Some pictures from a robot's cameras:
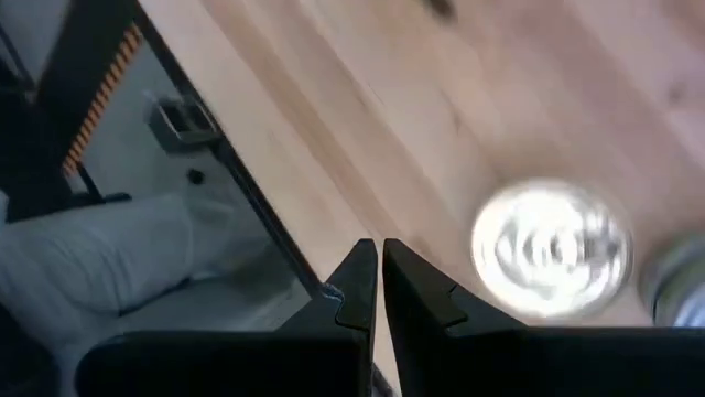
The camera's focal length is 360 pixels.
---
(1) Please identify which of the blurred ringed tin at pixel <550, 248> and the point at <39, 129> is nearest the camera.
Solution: The blurred ringed tin at pixel <550, 248>.
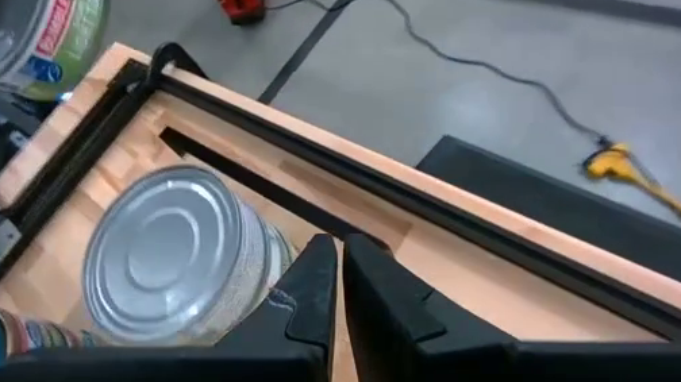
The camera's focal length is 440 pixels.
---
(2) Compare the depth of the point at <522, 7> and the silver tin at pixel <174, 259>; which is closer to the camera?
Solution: The silver tin at pixel <174, 259>.
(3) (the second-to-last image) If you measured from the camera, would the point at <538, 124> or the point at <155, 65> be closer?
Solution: The point at <538, 124>.
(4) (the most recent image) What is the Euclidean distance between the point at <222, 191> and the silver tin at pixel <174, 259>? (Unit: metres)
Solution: About 0.038 m.
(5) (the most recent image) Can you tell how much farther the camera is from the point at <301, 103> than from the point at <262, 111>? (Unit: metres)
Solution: About 1.170 m.
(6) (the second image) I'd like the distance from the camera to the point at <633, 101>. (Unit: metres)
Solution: About 1.316 m.
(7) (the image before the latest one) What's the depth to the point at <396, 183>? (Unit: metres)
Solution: About 0.286 m.
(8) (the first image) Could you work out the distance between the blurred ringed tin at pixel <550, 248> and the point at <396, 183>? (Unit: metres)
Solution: About 0.117 m.
